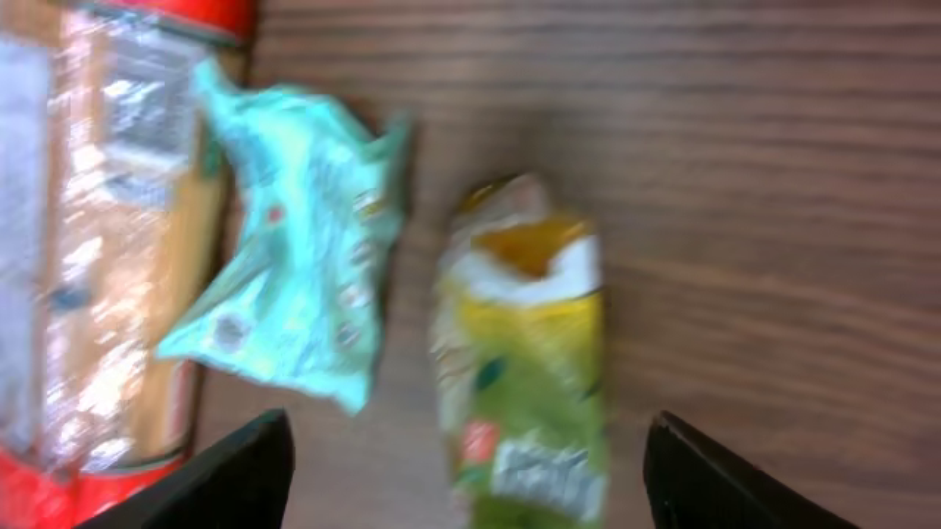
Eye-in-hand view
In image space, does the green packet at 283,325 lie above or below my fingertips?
Above

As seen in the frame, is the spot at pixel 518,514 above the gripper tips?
No

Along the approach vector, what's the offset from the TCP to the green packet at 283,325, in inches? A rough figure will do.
About 3 in

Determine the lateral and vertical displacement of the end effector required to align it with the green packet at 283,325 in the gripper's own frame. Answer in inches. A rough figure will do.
Left 3 in, down 1 in

